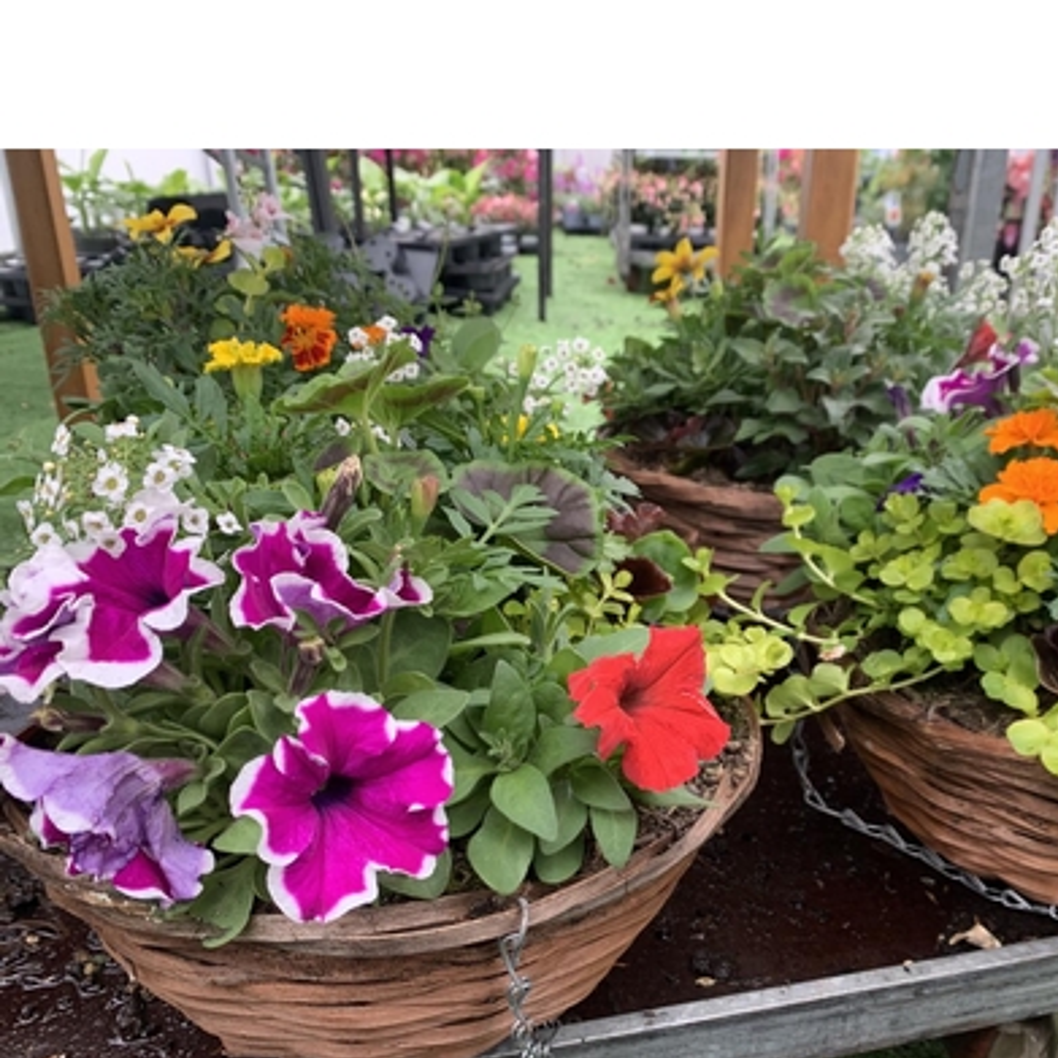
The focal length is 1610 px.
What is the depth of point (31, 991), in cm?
81.8
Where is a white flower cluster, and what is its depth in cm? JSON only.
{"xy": [109, 488], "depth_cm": 64.0}
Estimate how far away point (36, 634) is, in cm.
61.4
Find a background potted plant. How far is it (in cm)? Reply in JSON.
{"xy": [783, 372], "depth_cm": 110.4}
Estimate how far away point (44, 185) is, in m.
1.342
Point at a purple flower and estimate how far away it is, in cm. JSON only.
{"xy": [345, 805], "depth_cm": 64.0}
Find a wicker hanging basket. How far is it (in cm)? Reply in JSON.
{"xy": [1032, 815], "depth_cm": 81.2}
